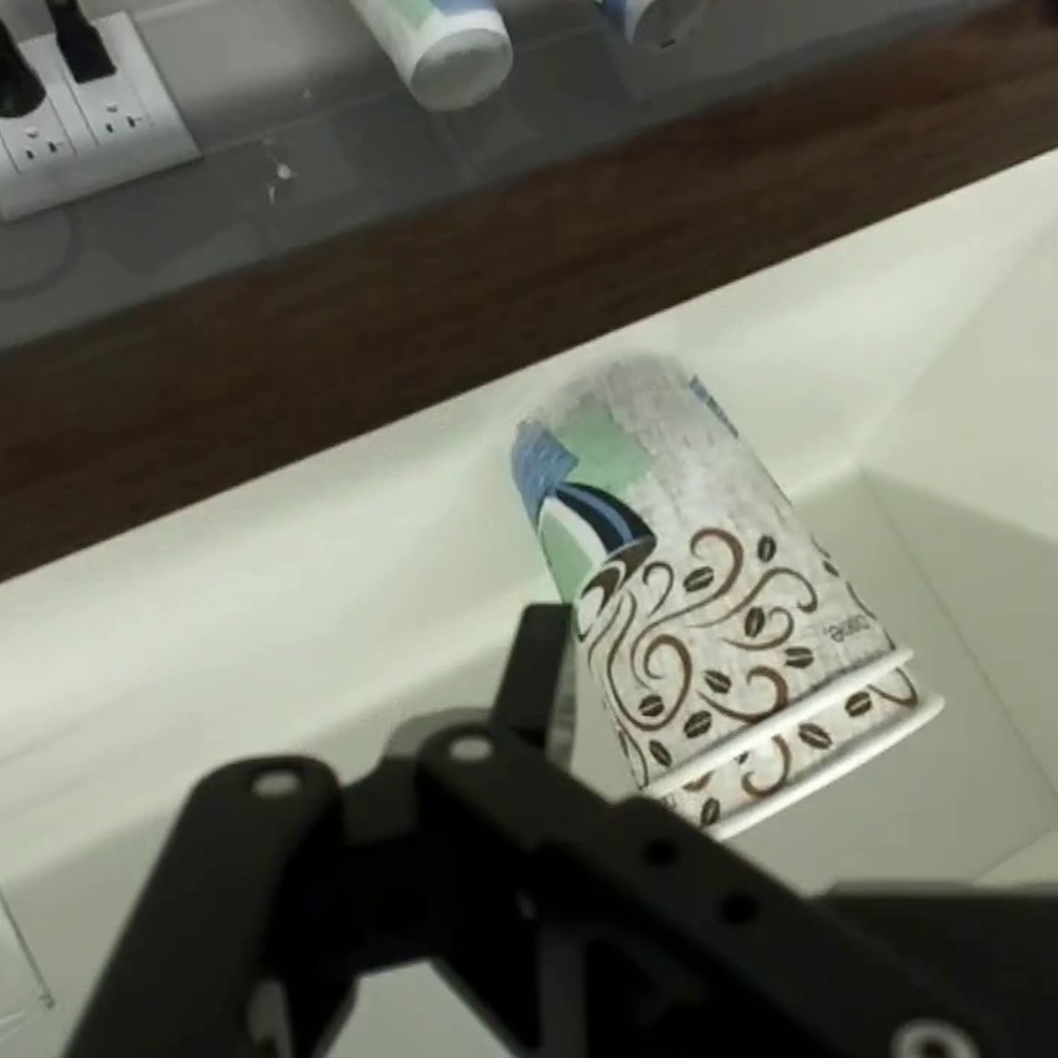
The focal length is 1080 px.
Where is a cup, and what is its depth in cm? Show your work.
Pixel: (805, 744)
Endpoints: (559, 390), (817, 788)
Span in the image = √((817 − 559)² + (788 − 390)²) = 474 px
Actual span ≈ 12.5 cm
Depth = focal length × actual span ÷ span in the image = 1080 × 12.5 ÷ 474 = 28.5 cm
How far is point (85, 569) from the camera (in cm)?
26.1
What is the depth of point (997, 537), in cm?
54.4
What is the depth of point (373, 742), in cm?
54.2
